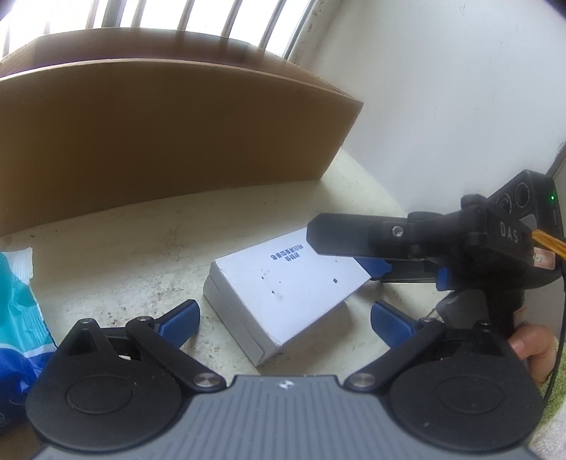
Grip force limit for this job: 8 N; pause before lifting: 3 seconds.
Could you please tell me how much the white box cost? The photo can't show that.
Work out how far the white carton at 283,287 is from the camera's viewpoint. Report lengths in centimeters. ~14.7 cm.
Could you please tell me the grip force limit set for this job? The grip force limit is 8 N.
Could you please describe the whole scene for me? A black gripper with blue pads is positioned around a small white box on a light, speckled surface. A large brown box stands behind it, and a shiny blue item is partly visible at the left edge. Part of a person's hand shows at the right, next to the black hardware.
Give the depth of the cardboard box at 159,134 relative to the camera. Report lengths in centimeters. ~16.2 cm.
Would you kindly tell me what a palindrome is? A palindrome is a word or phrase that reads the same forwards and backwards.
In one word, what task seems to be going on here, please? Grasping
